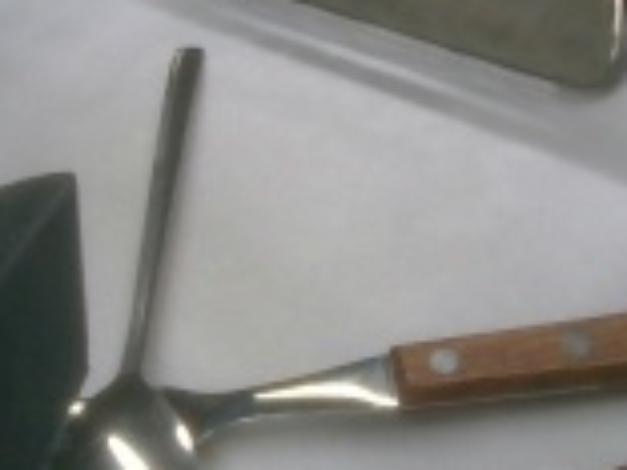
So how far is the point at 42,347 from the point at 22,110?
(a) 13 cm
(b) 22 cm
b
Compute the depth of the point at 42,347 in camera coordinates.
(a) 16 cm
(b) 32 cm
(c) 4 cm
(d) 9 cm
d
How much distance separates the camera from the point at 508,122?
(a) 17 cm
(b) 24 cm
b
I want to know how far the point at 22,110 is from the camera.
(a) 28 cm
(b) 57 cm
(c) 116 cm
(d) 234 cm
a
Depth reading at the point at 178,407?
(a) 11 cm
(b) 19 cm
b
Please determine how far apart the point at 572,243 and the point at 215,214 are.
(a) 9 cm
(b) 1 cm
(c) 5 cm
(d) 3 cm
a
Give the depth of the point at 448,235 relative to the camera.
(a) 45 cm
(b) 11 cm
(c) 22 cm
c
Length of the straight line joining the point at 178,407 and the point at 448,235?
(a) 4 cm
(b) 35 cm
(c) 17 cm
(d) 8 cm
d
